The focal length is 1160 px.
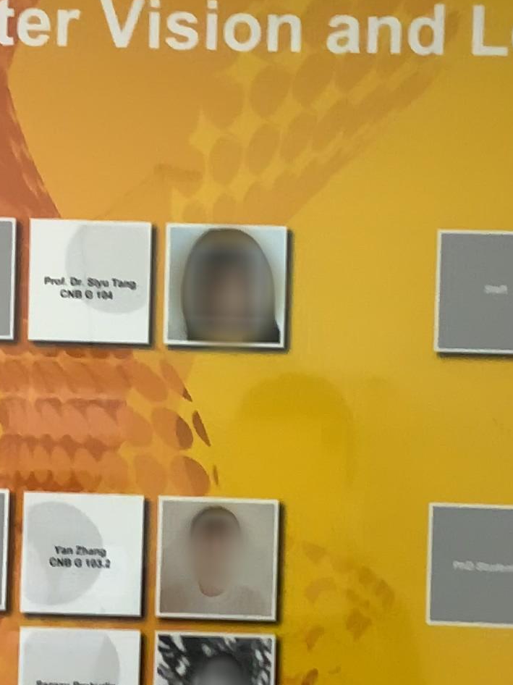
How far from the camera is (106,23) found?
2.44 ft

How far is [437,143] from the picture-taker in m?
0.72

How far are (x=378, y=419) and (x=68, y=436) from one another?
19cm

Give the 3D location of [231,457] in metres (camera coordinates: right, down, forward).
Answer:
(-0.02, 0.07, 0.72)

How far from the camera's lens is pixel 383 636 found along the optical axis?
0.70 m

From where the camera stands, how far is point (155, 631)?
71 cm

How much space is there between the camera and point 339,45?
0.73m

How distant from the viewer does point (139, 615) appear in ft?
2.34

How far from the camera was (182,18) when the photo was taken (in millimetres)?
739

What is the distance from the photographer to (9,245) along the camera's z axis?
0.73 m

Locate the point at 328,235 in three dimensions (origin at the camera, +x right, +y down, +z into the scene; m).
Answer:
(0.04, -0.07, 0.72)

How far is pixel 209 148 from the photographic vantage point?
732mm

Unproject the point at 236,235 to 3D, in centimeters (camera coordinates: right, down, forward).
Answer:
(-1, -7, 73)
